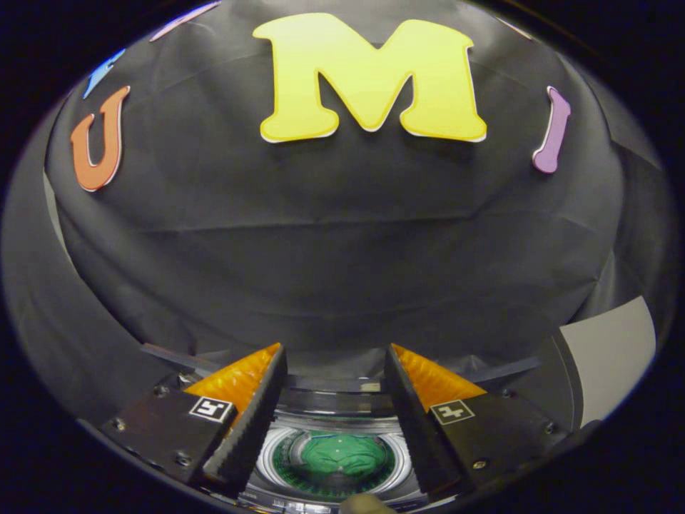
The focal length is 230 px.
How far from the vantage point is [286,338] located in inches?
27.20

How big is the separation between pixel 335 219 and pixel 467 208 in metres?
0.27

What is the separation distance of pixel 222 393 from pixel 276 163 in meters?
0.37

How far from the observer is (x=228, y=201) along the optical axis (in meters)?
0.38

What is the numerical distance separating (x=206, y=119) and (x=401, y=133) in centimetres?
33.2

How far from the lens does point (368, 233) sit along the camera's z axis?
17.24 inches

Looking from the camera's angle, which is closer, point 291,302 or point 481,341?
point 291,302

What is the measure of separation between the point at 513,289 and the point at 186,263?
3.117 feet

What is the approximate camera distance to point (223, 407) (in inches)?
2.40

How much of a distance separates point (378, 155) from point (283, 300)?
0.44 metres

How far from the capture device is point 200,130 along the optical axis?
280 mm

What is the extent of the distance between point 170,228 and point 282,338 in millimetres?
514

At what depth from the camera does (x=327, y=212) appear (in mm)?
405

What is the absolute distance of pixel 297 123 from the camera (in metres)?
0.29

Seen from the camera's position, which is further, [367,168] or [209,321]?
[209,321]

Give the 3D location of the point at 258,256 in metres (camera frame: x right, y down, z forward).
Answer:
(-0.178, -0.001, 0.468)

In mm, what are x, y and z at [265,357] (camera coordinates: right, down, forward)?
(-49, 72, 125)

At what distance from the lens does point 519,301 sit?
2.067ft

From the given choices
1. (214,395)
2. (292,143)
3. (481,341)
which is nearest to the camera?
(214,395)

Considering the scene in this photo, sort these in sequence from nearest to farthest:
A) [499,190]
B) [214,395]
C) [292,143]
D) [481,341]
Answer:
[214,395] → [292,143] → [499,190] → [481,341]

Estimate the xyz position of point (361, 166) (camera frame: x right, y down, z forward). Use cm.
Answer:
(3.1, -17.0, 35.0)

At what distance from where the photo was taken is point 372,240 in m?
0.45

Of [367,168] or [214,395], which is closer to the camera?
[214,395]
